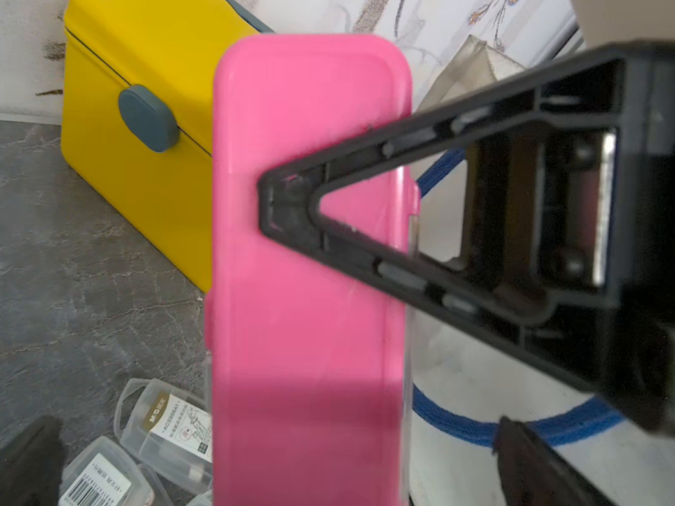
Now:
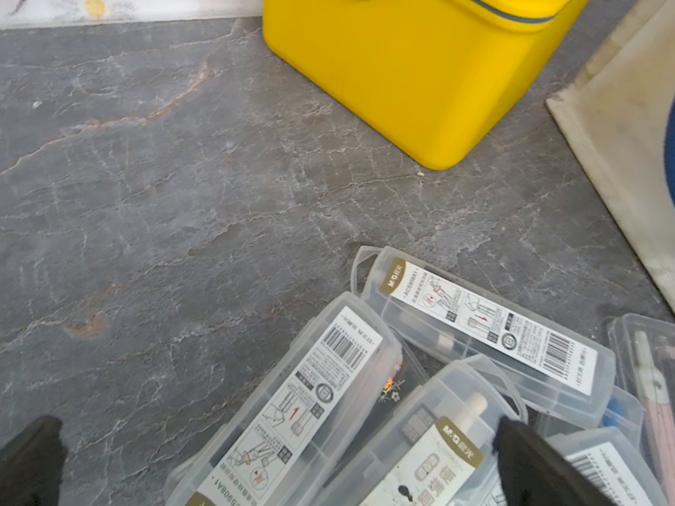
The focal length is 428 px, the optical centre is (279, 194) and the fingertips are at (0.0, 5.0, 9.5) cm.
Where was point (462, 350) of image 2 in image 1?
[208, 482]
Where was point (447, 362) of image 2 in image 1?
[194, 495]
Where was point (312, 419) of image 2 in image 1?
out of view
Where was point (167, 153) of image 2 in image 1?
out of view
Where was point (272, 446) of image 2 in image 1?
out of view
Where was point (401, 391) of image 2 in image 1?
out of view
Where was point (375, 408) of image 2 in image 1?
out of view
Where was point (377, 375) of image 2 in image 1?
out of view
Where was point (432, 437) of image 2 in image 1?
out of view
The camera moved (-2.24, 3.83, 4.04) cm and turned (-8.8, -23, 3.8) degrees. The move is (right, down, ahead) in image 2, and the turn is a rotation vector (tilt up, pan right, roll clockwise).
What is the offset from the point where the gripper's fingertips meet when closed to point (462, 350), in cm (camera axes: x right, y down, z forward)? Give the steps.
Same point in image 1: (208, 482)
Lens distortion: small
With the camera's turn undone = (208, 482) rotated by (8.8, 23, -3.8) degrees = (398, 398)
Disparity in x = 398 - 462 = -64 px
Pixels from centre = 398 - 279 = 119 px
Depth = (focal length × move right - pixels from centre × move ahead) / disparity = (428 × (-2.24) - 119 × 4.04) / (-64) = (-958.72 - 480.76) / (-64) = -1439.48 / (-64) = 22.5 cm
Right of the camera ≈ 9.6 cm
Down from the camera ≈ 7.7 cm
Offset = (right, down, depth) - fingertips = (9.6, 7.7, 22.5) - (0.0, 5.0, 9.5) = (9.6, 2.7, 13.0) cm
Would closing now pinch that exact spot? no
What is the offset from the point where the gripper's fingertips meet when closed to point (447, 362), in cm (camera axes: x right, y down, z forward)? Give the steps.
Same point in image 1: (194, 495)
Lens distortion: small
With the camera's turn undone = (194, 495) rotated by (8.8, 23, -3.8) degrees = (385, 407)
Disparity in x = 385 - 447 = -62 px
Pixels from centre = 385 - 279 = 106 px
Depth = (focal length × move right - pixels from centre × move ahead) / disparity = (428 × (-2.24) - 106 × 4.04) / (-62) = (-958.72 - 428.24) / (-62) = -1386.96 / (-62) = 22.4 cm
Right of the camera ≈ 8.8 cm
Down from the camera ≈ 8.3 cm
Offset = (right, down, depth) - fingertips = (8.8, 8.3, 22.4) - (0.0, 5.0, 9.5) = (8.8, 3.3, 12.9) cm
Would closing now pinch that exact spot? no
